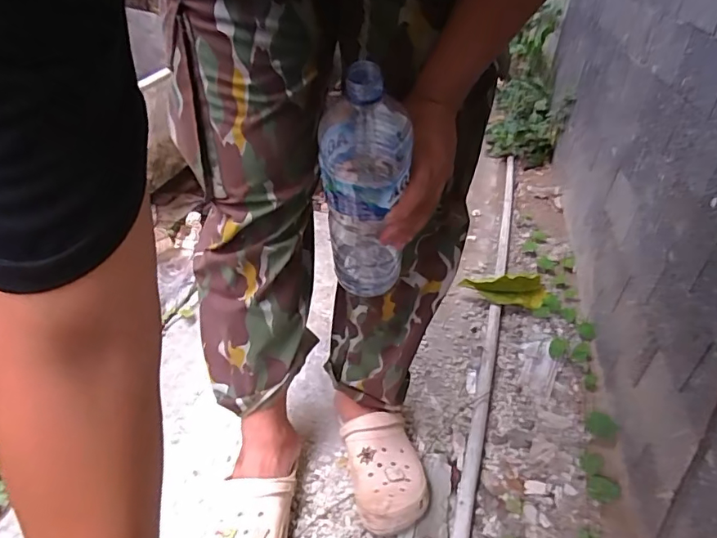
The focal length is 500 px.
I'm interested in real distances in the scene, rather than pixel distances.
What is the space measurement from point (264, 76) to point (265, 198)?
0.454 feet

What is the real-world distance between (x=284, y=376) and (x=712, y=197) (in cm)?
65.7

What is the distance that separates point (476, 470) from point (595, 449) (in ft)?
0.831

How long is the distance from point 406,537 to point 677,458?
374mm

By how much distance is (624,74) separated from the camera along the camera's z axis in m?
1.214

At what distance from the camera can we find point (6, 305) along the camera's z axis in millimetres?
240

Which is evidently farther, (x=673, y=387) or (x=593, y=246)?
(x=593, y=246)

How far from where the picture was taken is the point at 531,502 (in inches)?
30.02

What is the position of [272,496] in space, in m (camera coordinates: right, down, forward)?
(-0.117, 0.310, 0.680)

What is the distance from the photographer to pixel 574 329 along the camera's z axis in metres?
1.093

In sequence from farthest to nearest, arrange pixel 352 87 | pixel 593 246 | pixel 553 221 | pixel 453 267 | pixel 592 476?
pixel 553 221, pixel 593 246, pixel 592 476, pixel 453 267, pixel 352 87

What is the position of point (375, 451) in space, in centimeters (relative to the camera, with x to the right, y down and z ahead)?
(2.5, 27.2, 74.4)

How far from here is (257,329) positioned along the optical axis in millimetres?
657

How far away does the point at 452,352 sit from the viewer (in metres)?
1.026

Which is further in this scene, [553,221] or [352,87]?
[553,221]

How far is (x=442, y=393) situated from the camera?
3.098 ft

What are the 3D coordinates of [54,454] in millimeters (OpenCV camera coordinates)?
(-165, 100, 270)

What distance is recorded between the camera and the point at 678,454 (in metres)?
0.654

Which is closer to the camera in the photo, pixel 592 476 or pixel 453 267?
pixel 453 267

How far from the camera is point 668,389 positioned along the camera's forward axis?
719mm

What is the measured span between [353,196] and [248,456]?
0.440m

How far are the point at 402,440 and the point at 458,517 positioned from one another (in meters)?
0.133

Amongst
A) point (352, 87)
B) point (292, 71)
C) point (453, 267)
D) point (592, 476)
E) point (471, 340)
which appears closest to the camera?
point (352, 87)
